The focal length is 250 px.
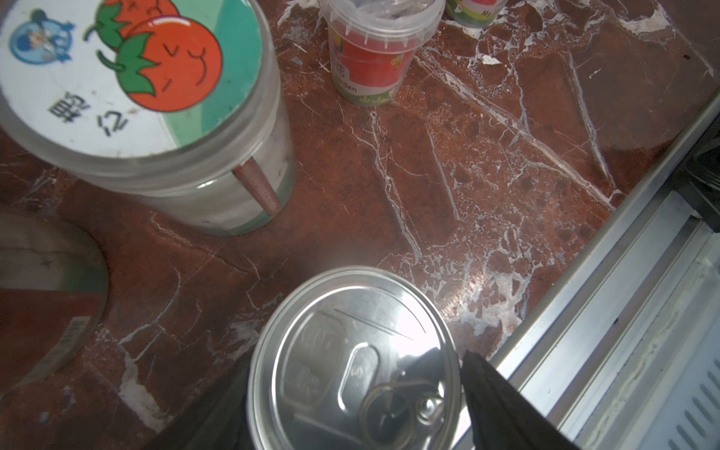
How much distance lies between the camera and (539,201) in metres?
0.187

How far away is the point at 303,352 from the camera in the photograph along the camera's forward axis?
0.275 ft

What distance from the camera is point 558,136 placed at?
203 millimetres

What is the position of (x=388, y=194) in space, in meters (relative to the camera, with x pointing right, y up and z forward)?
(0.020, 0.019, 0.173)

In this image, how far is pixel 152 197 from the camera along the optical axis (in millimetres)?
84

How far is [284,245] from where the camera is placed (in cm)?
15.6

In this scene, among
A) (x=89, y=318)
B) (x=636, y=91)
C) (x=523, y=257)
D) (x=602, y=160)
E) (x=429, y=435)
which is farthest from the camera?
(x=636, y=91)

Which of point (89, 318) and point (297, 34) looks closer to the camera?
point (89, 318)

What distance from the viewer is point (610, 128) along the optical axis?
0.694 feet

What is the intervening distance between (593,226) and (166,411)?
0.295 meters

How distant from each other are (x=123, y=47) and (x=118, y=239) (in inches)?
4.33

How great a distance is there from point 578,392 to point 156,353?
0.819 ft

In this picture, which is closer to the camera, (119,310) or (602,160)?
(119,310)

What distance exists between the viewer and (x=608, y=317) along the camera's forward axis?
0.173 metres

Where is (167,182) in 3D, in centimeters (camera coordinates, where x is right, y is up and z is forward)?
(-5.9, 1.2, 7.8)

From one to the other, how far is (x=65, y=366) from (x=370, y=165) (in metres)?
0.197

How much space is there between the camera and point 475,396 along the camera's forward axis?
0.276 feet
